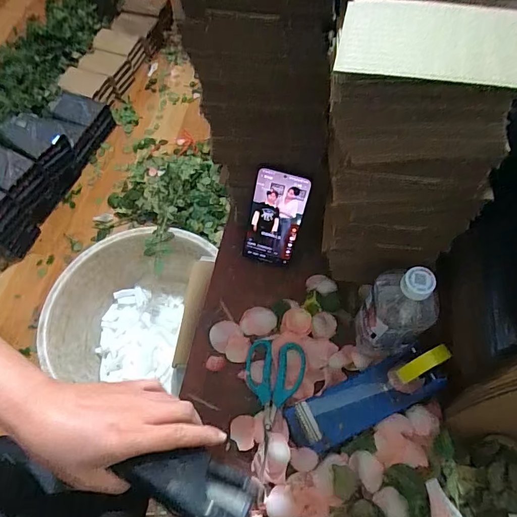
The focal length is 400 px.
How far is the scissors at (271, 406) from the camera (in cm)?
52.3
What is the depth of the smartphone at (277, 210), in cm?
57.5
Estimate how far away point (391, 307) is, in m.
0.447
